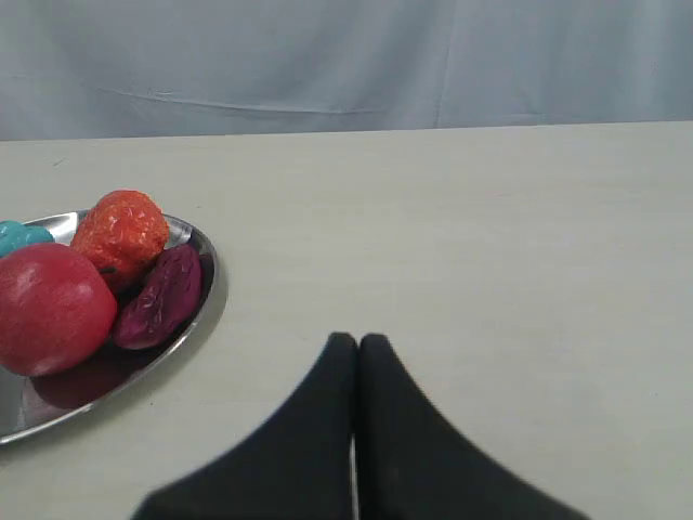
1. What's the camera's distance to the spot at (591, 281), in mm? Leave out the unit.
417
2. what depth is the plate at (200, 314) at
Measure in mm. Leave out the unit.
377
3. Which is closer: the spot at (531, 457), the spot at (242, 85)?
spot at (531, 457)
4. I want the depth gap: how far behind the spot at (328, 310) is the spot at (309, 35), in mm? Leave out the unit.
502
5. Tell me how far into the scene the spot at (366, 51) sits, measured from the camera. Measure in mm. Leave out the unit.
921
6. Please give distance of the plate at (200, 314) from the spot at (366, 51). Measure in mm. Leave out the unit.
674
